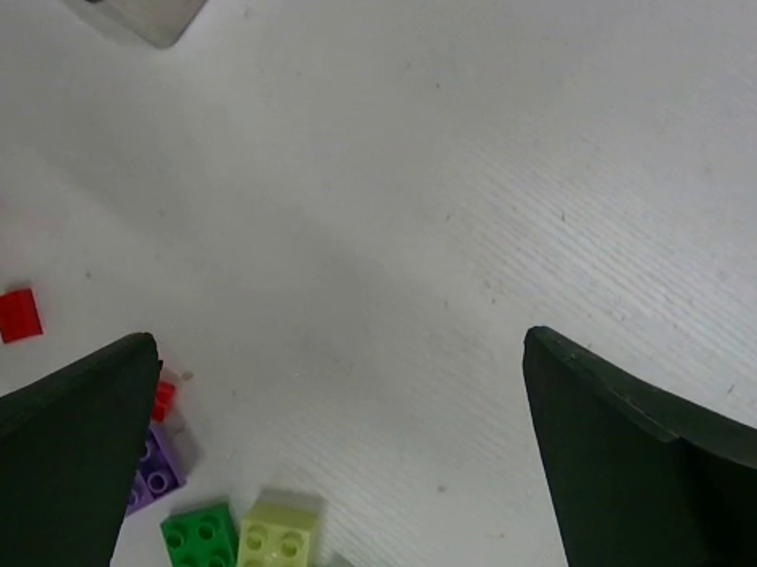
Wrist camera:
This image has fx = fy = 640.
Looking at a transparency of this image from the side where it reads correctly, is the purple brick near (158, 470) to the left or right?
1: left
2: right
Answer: 1
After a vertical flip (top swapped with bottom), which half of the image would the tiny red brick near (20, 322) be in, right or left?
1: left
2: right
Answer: 1
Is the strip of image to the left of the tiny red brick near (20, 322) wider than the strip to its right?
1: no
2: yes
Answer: 1
